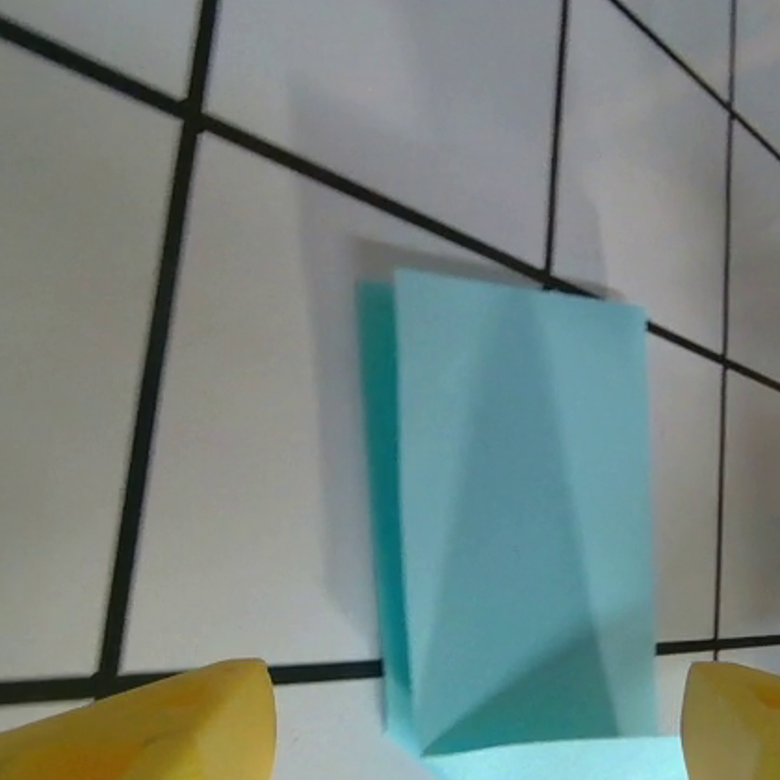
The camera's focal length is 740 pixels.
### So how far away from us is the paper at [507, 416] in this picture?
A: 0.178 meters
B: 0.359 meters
A

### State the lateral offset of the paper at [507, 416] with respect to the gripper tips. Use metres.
0.008 meters to the right

